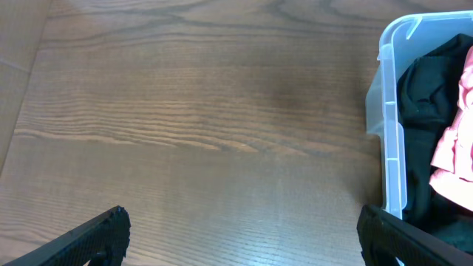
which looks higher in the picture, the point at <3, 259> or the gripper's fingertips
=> the gripper's fingertips
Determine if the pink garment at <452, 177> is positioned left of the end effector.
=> no
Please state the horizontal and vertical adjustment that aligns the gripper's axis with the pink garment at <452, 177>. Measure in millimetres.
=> 205 mm to the right and 66 mm down
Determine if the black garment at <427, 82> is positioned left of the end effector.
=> no
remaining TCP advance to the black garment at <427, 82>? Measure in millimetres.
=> 179 mm
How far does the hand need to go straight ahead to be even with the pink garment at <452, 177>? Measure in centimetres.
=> 11.5 cm
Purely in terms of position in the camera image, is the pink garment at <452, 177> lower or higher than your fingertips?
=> higher
